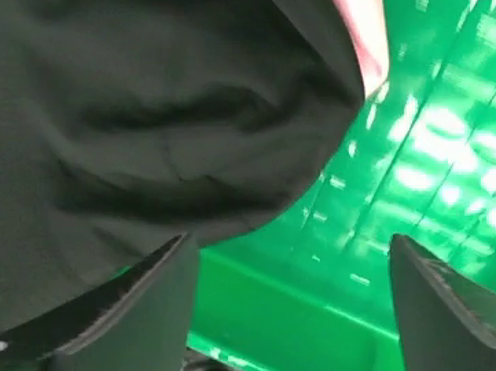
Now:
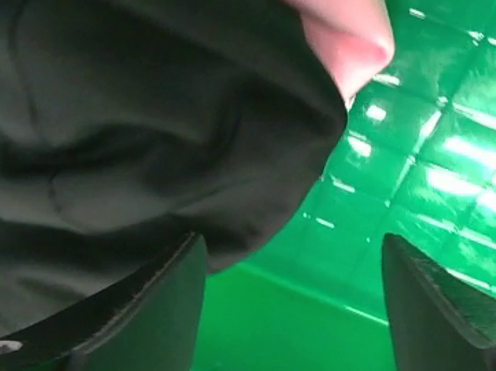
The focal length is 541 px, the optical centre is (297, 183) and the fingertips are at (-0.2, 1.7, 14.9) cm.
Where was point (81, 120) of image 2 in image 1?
[208, 82]
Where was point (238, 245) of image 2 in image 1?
[270, 205]
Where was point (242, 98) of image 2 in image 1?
[305, 78]
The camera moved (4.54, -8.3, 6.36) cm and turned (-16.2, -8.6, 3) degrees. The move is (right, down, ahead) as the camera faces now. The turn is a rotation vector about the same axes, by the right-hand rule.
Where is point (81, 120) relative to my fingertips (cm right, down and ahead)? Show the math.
In image 1: (208, 82)
Lens distortion: small
Without the rotation = (208, 82) rotated by (16.2, 8.6, -3) degrees = (276, -84)
Parallax in y = -84 − 120 = -204 px
Pixels from centre = -84 − 183 = -267 px
Depth = (focal length × move down − pixels from centre × move ahead) ÷ parallax = (541 × (-8.3) − (-267) × 6.36) ÷ (-204) = (-4490.3 − (-1698.12)) ÷ (-204) = -2792.18 ÷ (-204) = 13.7 cm
Right of the camera = (x − centre x) × depth ÷ focal length = (81 − 297) × 13.7 ÷ 541 = -5.5 cm
Down from the camera = (y − centre y) × depth ÷ focal length = (120 − 183) × 13.7 ÷ 541 = -1.6 cm
Offset = (right, down, depth) − fingertips = (-5.5, -1.6, 13.7) − (-0.2, 1.7, 14.9) = (-5.3, -3.3, -1.2) cm
Between the fingers? no
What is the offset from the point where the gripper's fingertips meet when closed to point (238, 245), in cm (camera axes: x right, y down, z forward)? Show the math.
In image 1: (270, 205)
Lens distortion: small
Without the rotation = (270, 205) rotated by (16.2, 8.6, -3) degrees = (349, 48)
Parallax in y = 48 − 245 = -197 px
Pixels from centre = 48 − 183 = -135 px
Depth = (focal length × move down − pixels from centre × move ahead) ÷ parallax = (541 × (-8.3) − (-135) × 6.36) ÷ (-197) = (-4490.3 − (-858.6)) ÷ (-197) = -3631.7 ÷ (-197) = 18.4 cm
Right of the camera = (x − centre x) × depth ÷ focal length = (238 − 297) × 18.4 ÷ 541 = -2.0 cm
Down from the camera = (y − centre y) × depth ÷ focal length = (245 − 183) × 18.4 ÷ 541 = 2.1 cm
Offset = (right, down, depth) − fingertips = (-2.0, 2.1, 18.4) − (-0.2, 1.7, 14.9) = (-1.8, 0.4, 3.5) cm
Between the fingers? no
